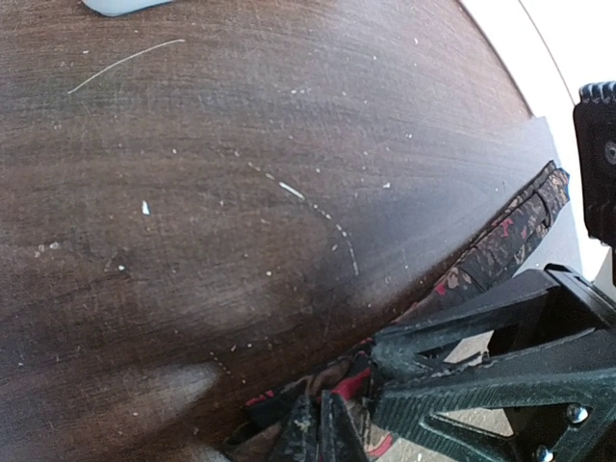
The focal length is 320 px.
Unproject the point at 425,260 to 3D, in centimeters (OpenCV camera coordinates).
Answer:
(6.4, 1.2, 18.2)

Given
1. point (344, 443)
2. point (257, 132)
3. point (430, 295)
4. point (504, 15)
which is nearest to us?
point (344, 443)

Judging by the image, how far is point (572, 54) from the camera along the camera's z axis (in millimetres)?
304

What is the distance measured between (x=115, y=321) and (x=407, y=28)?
0.287 m

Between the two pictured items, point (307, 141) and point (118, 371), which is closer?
point (118, 371)

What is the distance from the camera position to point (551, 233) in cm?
38.0

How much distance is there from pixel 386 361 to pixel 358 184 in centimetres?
8.7

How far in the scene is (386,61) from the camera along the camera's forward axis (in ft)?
0.645

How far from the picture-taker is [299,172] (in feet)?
0.455

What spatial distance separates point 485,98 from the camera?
0.300 metres

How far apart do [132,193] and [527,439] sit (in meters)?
0.163

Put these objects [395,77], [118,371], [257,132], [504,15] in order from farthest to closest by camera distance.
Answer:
[504,15] > [395,77] > [257,132] > [118,371]

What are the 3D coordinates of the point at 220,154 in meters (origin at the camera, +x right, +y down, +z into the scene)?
(-0.037, -0.033, 0.118)

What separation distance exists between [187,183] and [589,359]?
0.467 ft

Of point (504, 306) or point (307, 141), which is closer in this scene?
point (504, 306)

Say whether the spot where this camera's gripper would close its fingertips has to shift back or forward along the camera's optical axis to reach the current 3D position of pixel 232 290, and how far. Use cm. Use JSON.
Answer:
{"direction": "forward", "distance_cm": 2.0}

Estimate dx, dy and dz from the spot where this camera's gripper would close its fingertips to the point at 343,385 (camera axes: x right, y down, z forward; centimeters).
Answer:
(0.8, -0.4, 0.6)

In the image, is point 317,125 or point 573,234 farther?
point 573,234

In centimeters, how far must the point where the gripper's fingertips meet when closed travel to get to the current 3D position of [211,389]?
3.9

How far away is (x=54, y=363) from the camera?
2.85 inches

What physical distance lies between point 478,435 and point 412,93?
0.682 feet

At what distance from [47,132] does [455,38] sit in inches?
14.86

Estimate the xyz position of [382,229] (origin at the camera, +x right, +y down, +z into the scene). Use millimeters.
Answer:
(34, -5, 164)

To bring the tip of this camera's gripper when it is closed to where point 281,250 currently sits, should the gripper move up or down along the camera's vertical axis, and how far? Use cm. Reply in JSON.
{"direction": "up", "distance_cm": 4.8}

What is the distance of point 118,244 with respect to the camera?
92mm

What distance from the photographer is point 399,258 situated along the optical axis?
6.62 inches

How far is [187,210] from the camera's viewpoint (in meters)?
0.107
